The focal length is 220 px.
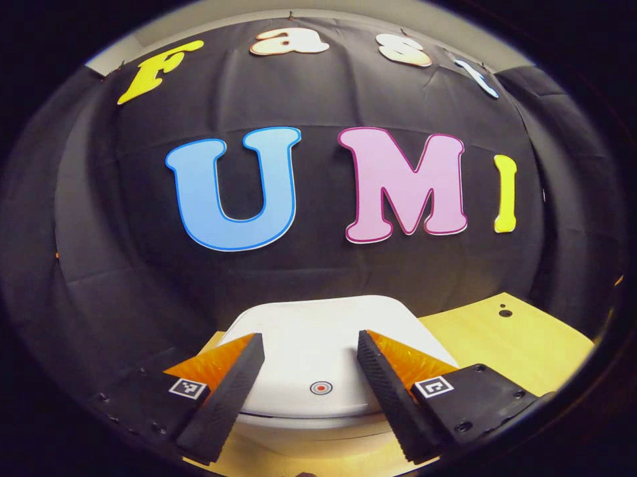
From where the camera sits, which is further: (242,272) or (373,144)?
(242,272)

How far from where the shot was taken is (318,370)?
0.136 m

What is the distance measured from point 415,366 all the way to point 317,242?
415 millimetres

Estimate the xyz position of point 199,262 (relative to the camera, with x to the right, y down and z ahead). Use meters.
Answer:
(-0.303, 0.069, 0.476)

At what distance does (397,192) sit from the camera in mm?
470

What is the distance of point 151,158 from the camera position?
373 mm

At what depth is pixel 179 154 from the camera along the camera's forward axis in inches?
15.01

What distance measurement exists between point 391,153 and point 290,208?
0.913 feet

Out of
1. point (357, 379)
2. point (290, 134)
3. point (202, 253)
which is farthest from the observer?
point (202, 253)

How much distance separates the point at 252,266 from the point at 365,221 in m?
0.297

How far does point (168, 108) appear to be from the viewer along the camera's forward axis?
1.113ft

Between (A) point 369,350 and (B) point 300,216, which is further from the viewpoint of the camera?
(B) point 300,216

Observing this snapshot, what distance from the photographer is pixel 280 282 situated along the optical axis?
51.5 centimetres

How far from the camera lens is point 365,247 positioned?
50.8 cm

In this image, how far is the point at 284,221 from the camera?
0.464m

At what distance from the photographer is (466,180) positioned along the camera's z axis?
472 mm

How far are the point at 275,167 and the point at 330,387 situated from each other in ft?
1.445

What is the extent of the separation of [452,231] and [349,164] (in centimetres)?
35.4

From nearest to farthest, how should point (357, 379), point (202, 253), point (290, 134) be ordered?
point (357, 379)
point (290, 134)
point (202, 253)

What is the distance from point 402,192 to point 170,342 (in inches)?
36.44

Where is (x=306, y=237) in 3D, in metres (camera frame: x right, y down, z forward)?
(-0.028, -0.003, 0.486)

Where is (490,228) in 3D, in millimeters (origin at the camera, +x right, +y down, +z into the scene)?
(554, -40, 517)
